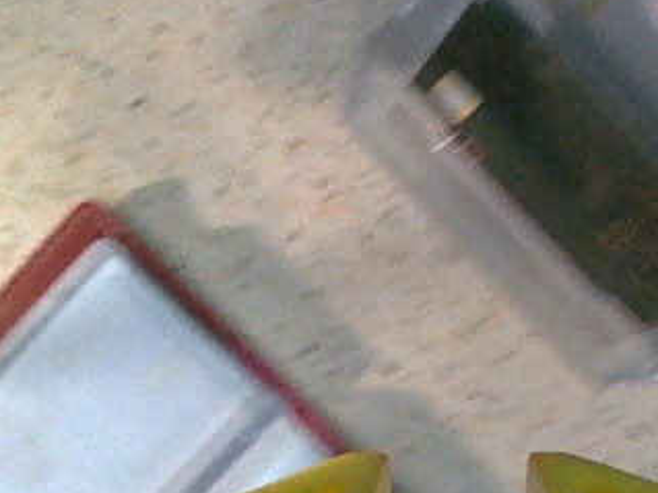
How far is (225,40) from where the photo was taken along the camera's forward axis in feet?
0.760

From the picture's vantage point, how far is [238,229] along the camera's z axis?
236 mm

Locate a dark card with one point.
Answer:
(578,170)

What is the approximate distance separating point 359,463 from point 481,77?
11.9 centimetres

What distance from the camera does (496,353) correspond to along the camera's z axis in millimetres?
224

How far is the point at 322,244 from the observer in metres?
0.231

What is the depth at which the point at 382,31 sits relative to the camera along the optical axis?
222mm

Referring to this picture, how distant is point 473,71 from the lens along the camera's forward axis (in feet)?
0.608

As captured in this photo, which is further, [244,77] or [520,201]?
[244,77]

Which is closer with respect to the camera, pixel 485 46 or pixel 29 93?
pixel 485 46

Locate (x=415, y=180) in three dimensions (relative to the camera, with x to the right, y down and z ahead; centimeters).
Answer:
(2.4, -1.9, 22.4)

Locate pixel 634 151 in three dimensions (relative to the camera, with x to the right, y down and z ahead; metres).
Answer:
(0.067, -0.021, 0.169)

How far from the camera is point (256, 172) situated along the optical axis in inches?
9.18

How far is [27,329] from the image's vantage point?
0.790 feet

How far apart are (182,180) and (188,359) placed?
50 millimetres

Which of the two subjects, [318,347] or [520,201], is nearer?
[520,201]

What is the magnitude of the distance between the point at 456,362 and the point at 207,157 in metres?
0.091

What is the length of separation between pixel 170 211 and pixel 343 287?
2.14 inches
